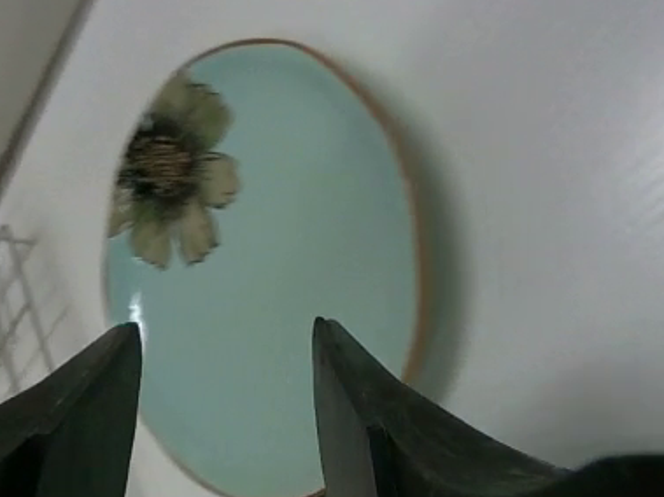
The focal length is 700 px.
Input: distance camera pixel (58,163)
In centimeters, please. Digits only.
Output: 45.2
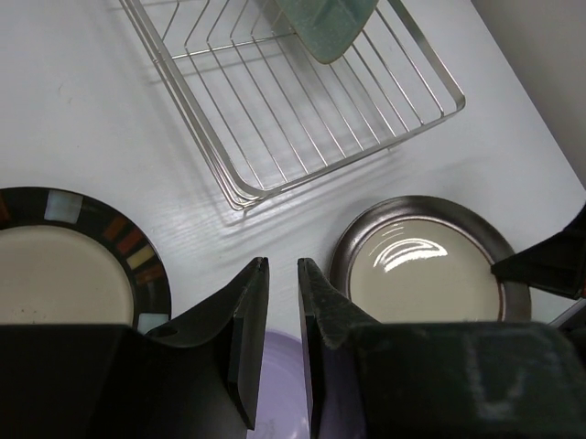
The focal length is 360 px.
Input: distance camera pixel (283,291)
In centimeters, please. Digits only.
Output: 38.3
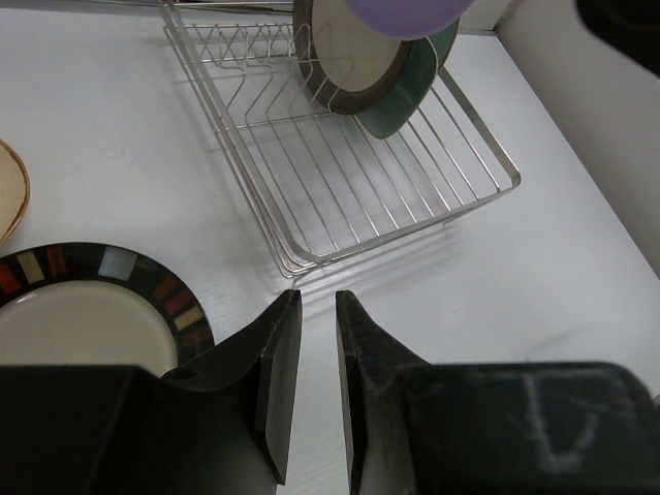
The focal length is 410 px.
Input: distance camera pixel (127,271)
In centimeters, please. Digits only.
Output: 36.8
